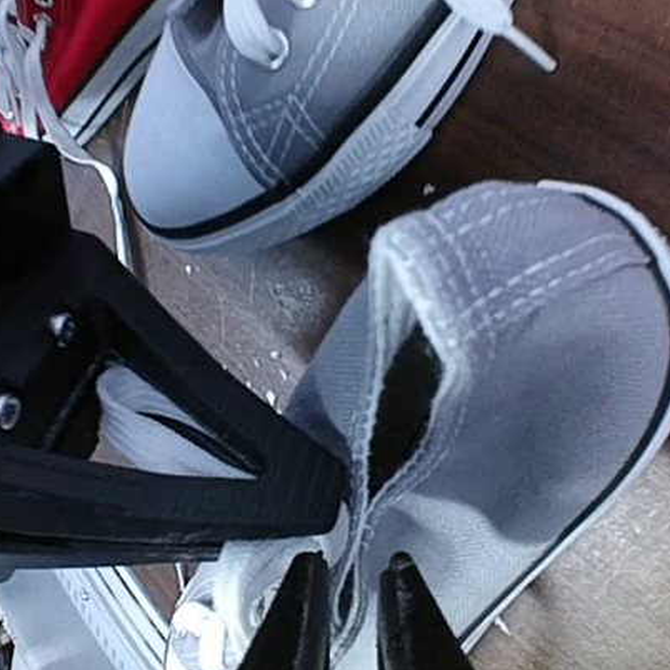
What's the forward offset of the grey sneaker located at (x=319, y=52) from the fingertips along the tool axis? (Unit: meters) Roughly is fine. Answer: approx. 0.06 meters
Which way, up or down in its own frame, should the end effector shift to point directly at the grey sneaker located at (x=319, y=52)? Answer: up
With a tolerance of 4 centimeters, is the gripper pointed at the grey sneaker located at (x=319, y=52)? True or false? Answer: false
